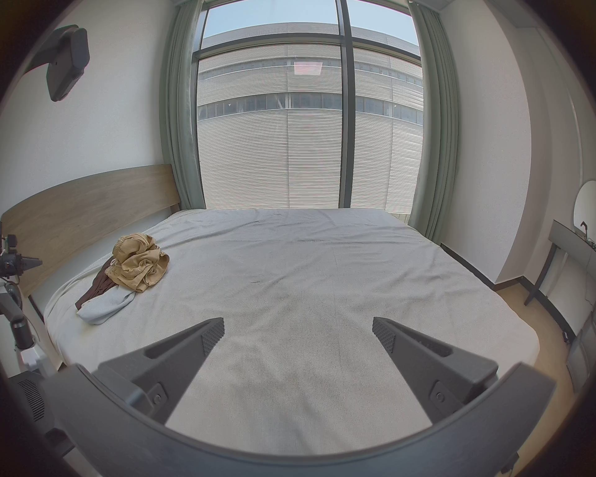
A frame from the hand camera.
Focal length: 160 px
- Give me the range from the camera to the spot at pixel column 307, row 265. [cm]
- 58.4 cm
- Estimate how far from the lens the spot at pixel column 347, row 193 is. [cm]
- 136.7 cm
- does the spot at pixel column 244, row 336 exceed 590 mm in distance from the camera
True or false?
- false
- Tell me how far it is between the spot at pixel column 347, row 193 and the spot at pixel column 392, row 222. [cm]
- 48.6 cm
